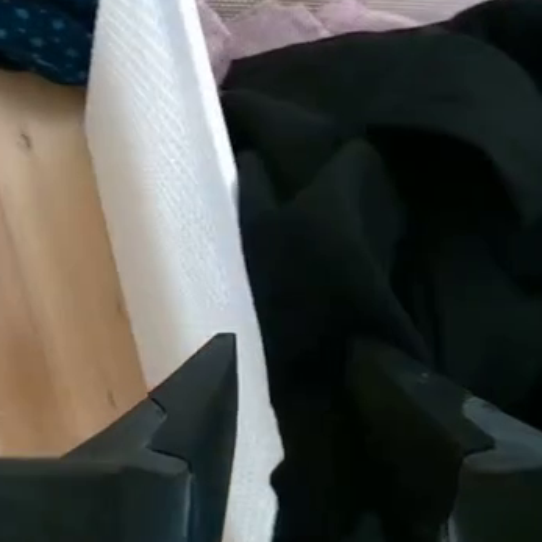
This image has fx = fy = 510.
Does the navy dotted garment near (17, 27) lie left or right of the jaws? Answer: Easy: left.
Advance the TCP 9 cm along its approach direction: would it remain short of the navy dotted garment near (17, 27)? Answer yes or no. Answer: Yes.
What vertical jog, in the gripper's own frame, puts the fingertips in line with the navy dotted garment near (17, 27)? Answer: Shift 8.4 cm up.
